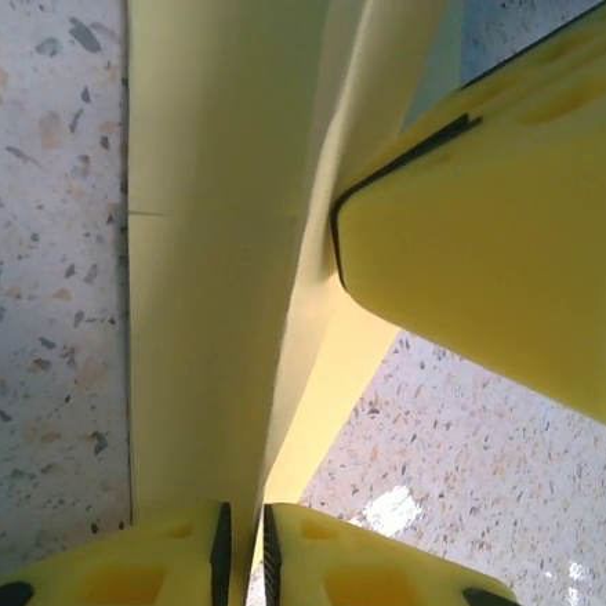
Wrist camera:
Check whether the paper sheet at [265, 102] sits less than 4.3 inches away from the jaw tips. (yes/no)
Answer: Yes.
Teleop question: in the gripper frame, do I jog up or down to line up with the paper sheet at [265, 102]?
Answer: Up.
